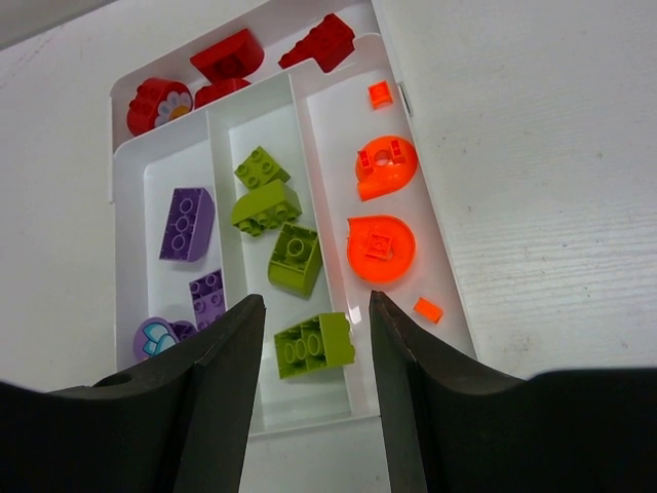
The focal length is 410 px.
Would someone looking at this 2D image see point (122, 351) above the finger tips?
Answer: No.
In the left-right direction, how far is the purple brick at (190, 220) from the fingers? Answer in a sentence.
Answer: I need to move sideways to line up with the purple brick at (190, 220), and the move is 0.110 metres left.
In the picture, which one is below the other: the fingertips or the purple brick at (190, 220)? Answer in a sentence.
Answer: In the picture, the fingertips are below the purple brick at (190, 220).
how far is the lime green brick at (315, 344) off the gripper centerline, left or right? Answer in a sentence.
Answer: The off-center distance of the lime green brick at (315, 344) from the gripper centerline is 0.004 metres left.
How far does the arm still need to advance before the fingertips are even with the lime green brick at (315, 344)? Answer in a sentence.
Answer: Along where the gripper points, the separation between its tips and the lime green brick at (315, 344) is 0.037 metres.
